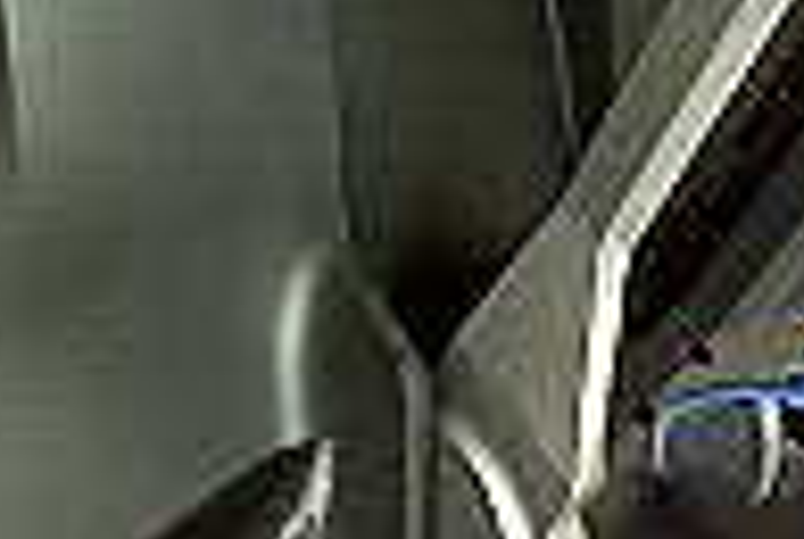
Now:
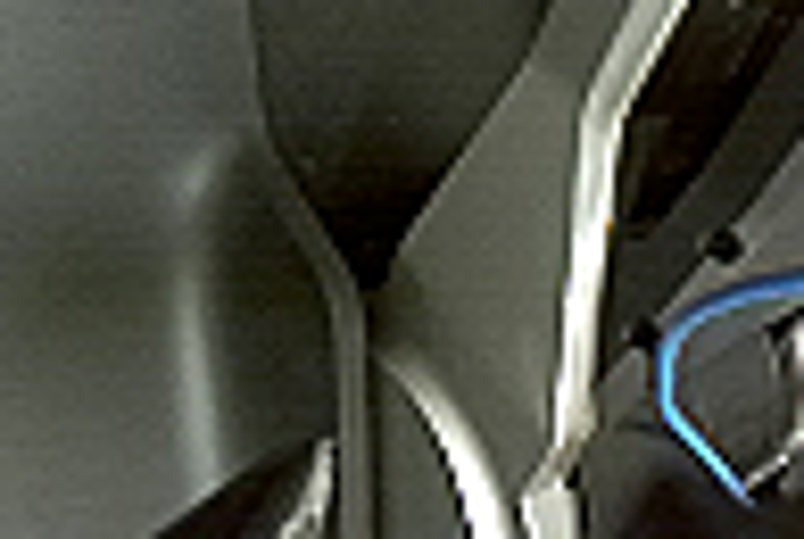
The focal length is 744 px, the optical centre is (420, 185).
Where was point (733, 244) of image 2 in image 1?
[707, 352]
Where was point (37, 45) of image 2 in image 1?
[194, 184]
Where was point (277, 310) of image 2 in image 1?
[359, 383]
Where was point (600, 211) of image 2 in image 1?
[611, 323]
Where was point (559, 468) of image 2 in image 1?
[576, 511]
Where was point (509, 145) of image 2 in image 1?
[543, 268]
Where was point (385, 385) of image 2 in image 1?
[443, 447]
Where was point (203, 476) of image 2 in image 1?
hidden
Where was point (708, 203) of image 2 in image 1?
[688, 324]
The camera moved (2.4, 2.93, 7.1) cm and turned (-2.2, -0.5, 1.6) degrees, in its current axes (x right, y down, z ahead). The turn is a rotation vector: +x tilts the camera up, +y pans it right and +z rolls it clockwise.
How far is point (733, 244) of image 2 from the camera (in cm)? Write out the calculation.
Match in image 1: (707, 352)
Lens distortion: small
Corrected for the turn = (707, 352) rotated by (2.2, 0.5, -1.6) degrees = (716, 315)
Parallax in y = 315 - 244 = 71 px
Pixels from centre = 315 - 185 = 130 px
Depth = (focal length * move down - pixels from centre * move ahead) / parallax = (744 * 2.93 - 130 * 7.1) / 71 = (2179.92 - 923) / 71 = 1256.92 / 71 = 17.7 cm
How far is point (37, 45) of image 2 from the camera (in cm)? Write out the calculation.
Match in image 1: (194, 184)
Lens distortion: small
Corrected for the turn = (194, 184) rotated by (2.2, 0.5, -1.6) degrees = (201, 162)
Parallax in x = 201 - 37 = 164 px
Pixels from centre = 201 - 420 = -219 px
Depth = (focal length * move right - pixels from centre * move ahead) / parallax = (744 * 2.4 - (-219) * 7.1) / 164 = (1785.6 - (-1554.9)) / 164 = 3340.5 / 164 = 20.4 cm
